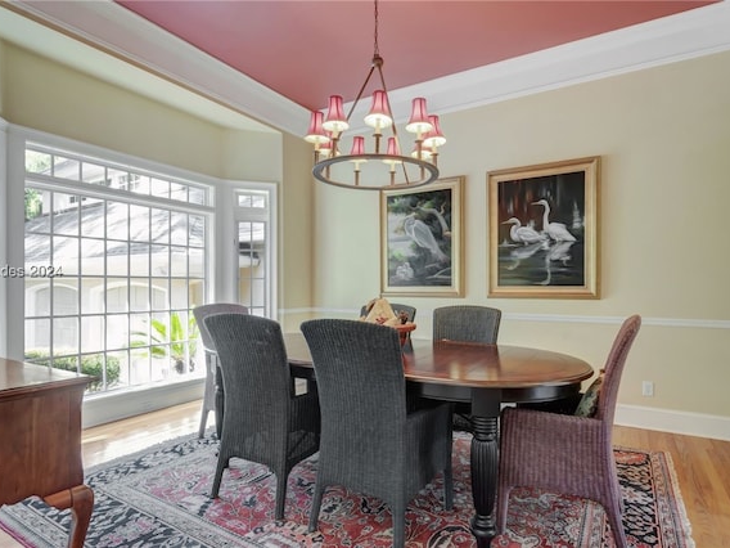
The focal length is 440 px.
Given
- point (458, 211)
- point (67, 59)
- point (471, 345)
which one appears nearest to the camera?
point (471, 345)

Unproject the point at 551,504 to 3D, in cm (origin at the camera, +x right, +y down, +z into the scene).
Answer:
(96, 119, 226)

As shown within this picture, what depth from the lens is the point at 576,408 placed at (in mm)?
2207

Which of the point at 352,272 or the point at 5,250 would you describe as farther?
the point at 352,272

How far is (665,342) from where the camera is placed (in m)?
3.40

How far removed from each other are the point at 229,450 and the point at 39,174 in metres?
2.62

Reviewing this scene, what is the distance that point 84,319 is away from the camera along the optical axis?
372cm

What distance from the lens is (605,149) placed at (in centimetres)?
360

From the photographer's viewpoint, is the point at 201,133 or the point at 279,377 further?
the point at 201,133

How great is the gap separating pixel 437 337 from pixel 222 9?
9.04ft

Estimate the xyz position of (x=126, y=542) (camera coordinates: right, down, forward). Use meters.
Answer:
(-1.06, 1.19, 2.00)

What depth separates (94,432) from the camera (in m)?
3.47

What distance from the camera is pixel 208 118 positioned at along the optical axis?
15.0 feet

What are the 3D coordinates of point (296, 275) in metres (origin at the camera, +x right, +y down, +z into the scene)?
(-0.78, 0.02, 5.05)

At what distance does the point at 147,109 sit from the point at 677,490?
16.0 ft

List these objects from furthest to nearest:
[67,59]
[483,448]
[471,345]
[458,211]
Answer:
[458,211]
[67,59]
[471,345]
[483,448]

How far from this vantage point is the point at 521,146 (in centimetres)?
397

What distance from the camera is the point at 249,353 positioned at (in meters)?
2.23

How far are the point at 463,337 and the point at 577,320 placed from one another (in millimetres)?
1253

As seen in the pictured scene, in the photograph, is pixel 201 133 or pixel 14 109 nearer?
pixel 14 109

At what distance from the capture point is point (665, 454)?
2.91 metres

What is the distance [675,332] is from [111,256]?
15.4 feet

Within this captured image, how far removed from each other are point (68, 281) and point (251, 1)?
8.43 feet
